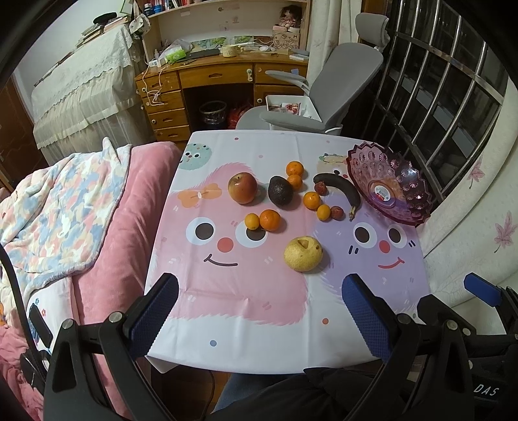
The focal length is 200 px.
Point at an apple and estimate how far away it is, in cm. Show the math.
Pixel: (243, 183)
Endpoints: (242, 172), (242, 204)
Apparent span = 204 - 172 = 32 px
Actual span: about 7.0 cm
Distance from the camera = focal length * actual span / apparent span = 200 * 7.0 / 32 = 43.8 cm
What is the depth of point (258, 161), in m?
0.528
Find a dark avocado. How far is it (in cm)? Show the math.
Pixel: (279, 189)
Endpoints: (268, 188), (293, 194)
Apparent span = sqrt((293 - 268)^2 + (194 - 188)^2) = 26 px
Actual span: about 5.5 cm
Distance from the camera = focal length * actual span / apparent span = 200 * 5.5 / 26 = 42.3 cm
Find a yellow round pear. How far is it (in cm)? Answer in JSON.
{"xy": [303, 253], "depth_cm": 33.6}
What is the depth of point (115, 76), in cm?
83.2
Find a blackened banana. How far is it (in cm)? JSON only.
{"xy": [330, 178], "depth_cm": 47.0}
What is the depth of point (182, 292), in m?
0.355
